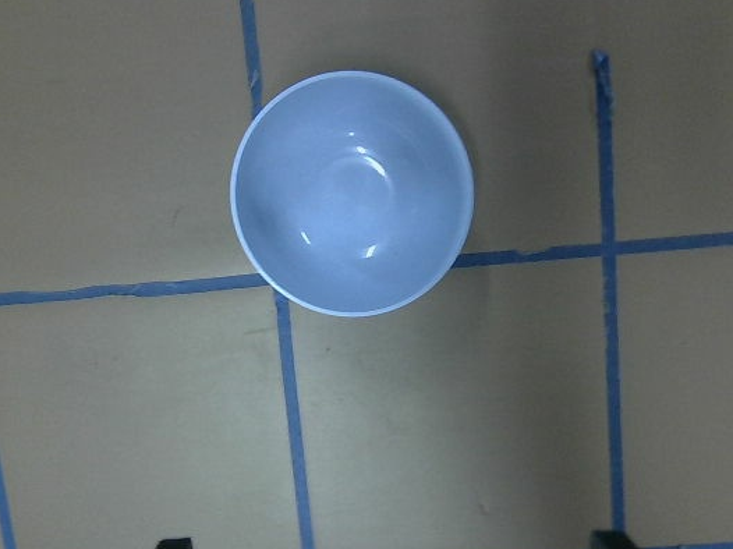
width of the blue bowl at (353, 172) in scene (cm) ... 15.1
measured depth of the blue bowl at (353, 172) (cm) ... 45.2
